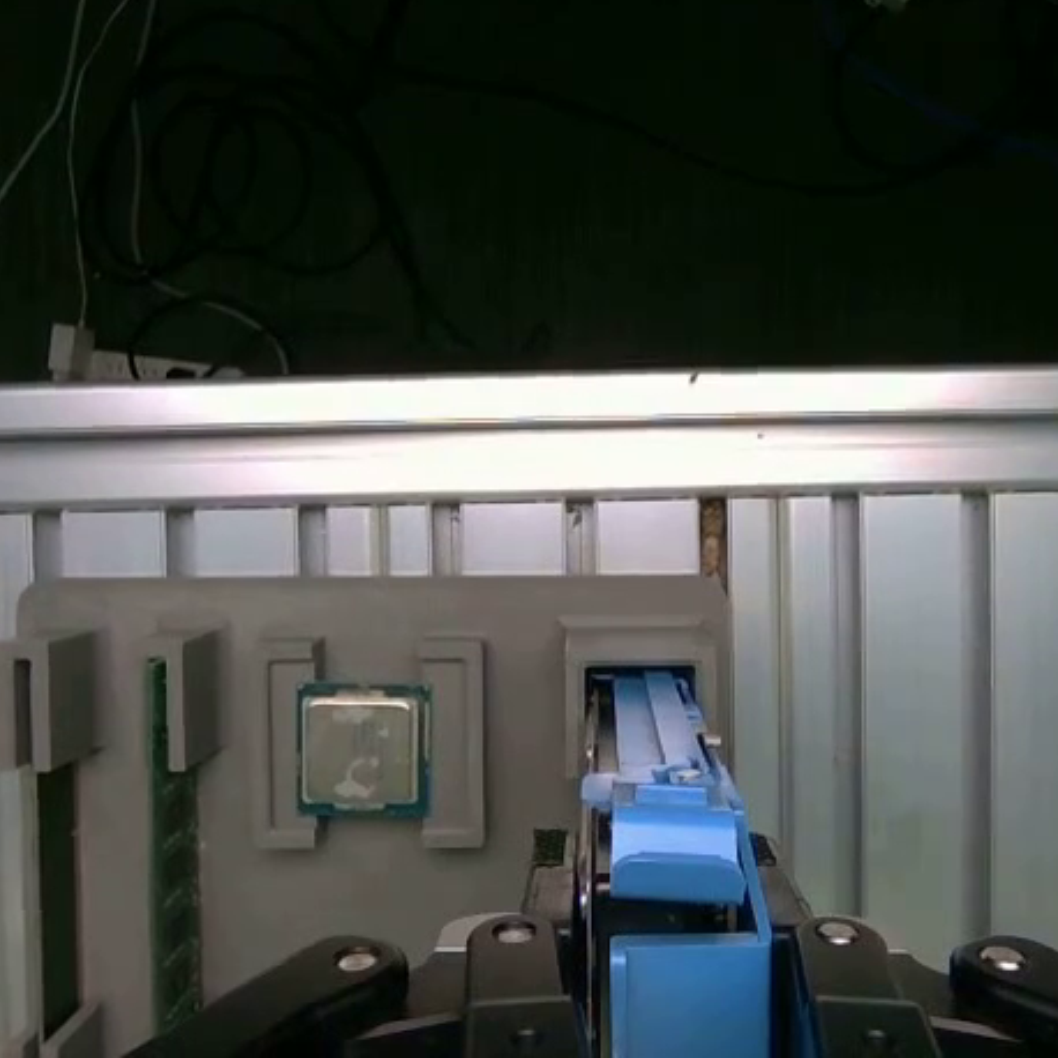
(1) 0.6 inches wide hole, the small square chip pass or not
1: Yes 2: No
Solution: 2: No
